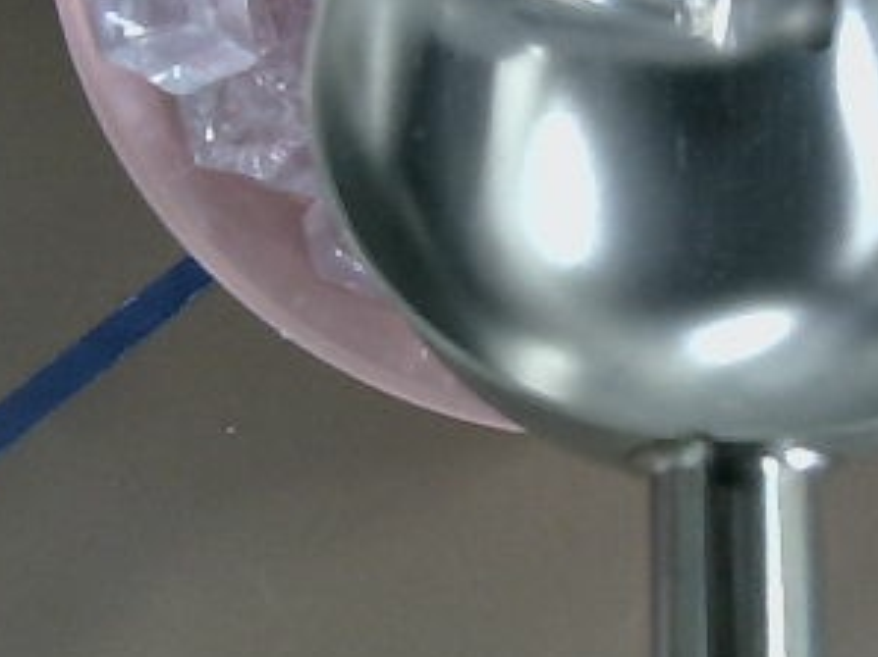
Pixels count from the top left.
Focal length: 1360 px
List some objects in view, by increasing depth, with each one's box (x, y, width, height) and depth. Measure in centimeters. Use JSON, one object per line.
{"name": "clear plastic ice cube", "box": [177, 53, 144, 144], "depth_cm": 25.7}
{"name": "clear plastic ice cube", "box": [303, 200, 80, 95], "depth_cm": 27.0}

